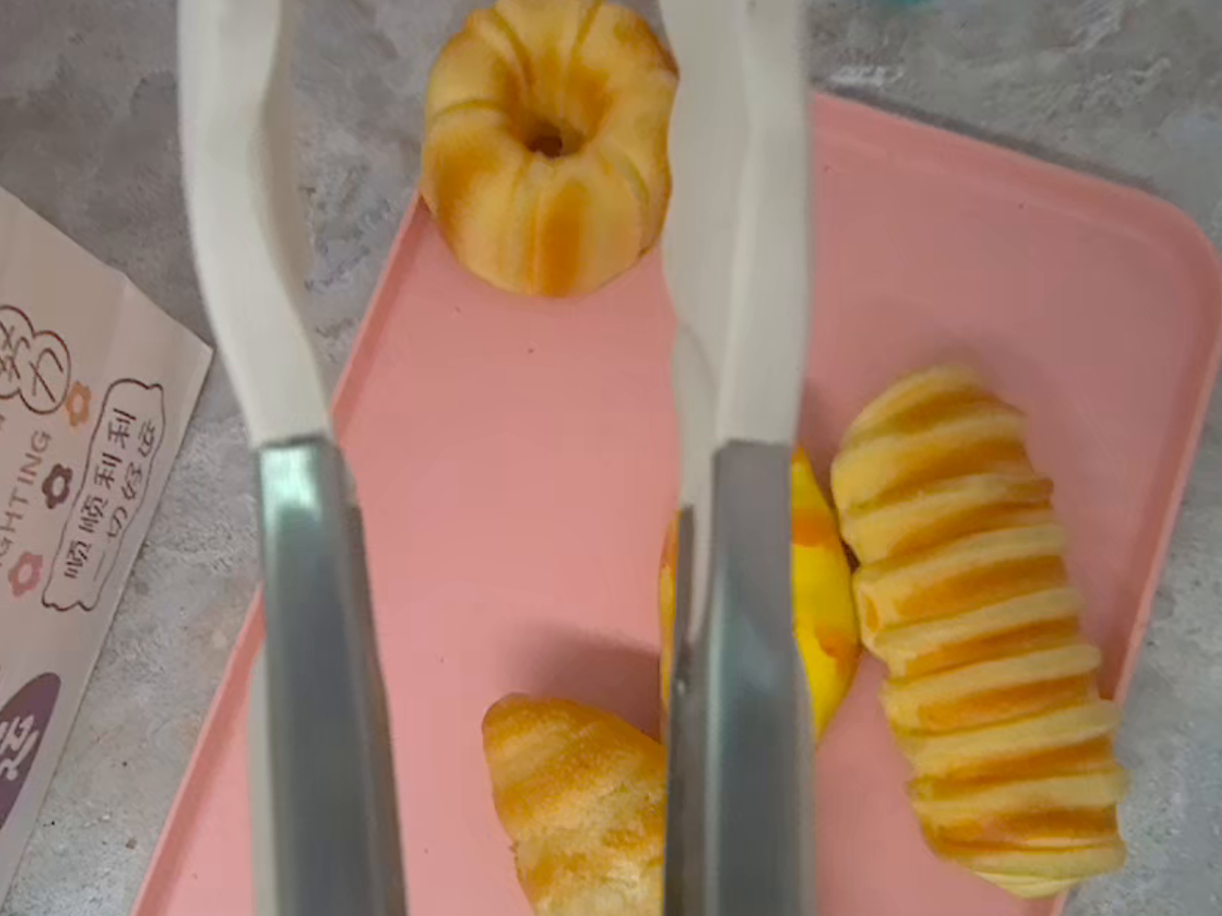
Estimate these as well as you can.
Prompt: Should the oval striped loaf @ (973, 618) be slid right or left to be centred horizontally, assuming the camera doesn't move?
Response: left

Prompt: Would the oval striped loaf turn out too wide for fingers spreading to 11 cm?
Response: no

